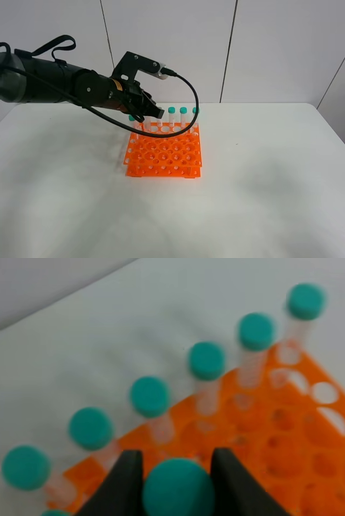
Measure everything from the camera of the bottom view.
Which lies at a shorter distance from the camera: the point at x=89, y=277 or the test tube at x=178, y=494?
test tube at x=178, y=494
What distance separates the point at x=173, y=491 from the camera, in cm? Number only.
10.3
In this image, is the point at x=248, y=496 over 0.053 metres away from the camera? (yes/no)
Yes
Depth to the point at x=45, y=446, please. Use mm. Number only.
320
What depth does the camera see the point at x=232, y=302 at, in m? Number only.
0.387
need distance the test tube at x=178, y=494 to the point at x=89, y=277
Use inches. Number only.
13.7
